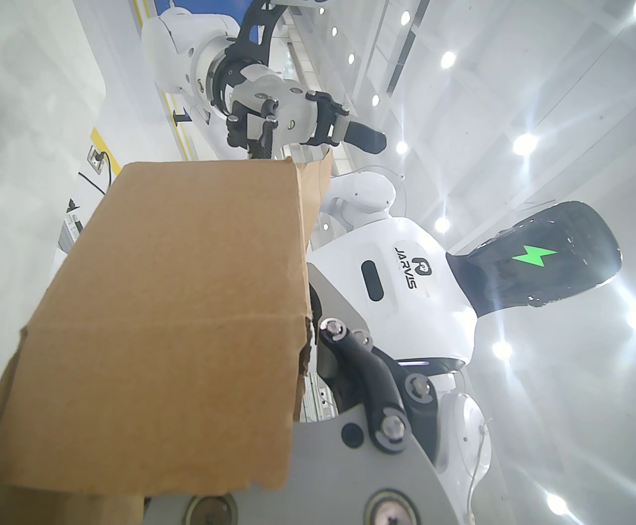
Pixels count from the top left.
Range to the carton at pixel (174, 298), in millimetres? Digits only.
61

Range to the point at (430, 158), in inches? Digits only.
175.2

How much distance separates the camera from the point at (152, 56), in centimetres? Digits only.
23.1

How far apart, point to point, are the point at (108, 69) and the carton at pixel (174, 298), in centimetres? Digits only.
235.0

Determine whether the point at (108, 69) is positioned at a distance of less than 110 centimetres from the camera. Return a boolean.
false

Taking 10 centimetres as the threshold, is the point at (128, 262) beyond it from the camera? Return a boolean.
false

